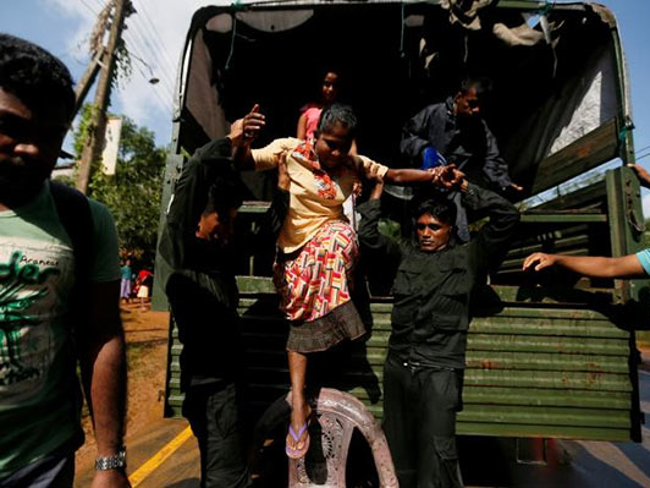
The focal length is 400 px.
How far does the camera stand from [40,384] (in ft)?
3.68

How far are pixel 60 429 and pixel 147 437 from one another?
3623 mm

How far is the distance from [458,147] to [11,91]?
3.07 m

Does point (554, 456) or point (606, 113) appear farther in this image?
point (554, 456)

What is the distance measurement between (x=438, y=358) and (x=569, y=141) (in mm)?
2348

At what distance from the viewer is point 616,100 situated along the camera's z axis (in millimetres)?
2787

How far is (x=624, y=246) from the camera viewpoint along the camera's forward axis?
2.50 meters

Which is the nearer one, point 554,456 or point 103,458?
point 103,458

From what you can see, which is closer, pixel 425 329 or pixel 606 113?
pixel 425 329

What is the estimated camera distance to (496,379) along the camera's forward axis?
253 cm

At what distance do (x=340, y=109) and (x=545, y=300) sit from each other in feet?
5.80

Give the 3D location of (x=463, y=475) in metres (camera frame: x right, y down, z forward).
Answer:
(1.27, 2.12, 3.65)

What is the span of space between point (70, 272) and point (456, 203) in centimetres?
257

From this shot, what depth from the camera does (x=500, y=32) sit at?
2.91 metres

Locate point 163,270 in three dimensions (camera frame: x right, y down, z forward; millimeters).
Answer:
(-918, 152, 2223)

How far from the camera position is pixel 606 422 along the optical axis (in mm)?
2471

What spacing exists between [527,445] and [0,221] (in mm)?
4916

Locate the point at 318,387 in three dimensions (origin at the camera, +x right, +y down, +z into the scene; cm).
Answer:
(-4, 90, 249)

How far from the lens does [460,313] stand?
93.9 inches

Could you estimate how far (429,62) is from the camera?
3.16m

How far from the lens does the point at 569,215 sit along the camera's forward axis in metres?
2.69

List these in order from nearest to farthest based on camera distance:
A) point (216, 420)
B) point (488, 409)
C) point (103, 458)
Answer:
point (103, 458) < point (216, 420) < point (488, 409)

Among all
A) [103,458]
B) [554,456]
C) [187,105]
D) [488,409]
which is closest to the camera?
[103,458]
